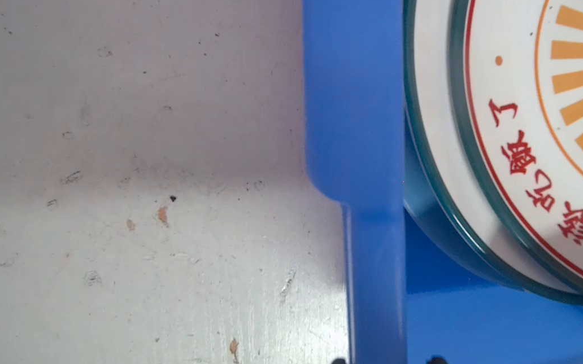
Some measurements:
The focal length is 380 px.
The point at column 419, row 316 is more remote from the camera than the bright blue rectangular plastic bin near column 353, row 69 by 3.2 in.
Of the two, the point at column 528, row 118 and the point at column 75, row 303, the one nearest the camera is the point at column 528, row 118.
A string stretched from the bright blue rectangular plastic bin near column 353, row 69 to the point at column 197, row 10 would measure 4.5 in.
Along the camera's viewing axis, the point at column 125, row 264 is 7.1 in out.
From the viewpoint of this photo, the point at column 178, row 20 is 6.6 in away.
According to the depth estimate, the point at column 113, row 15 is 6.6 in from the camera.
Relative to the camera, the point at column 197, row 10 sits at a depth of 6.5 in.
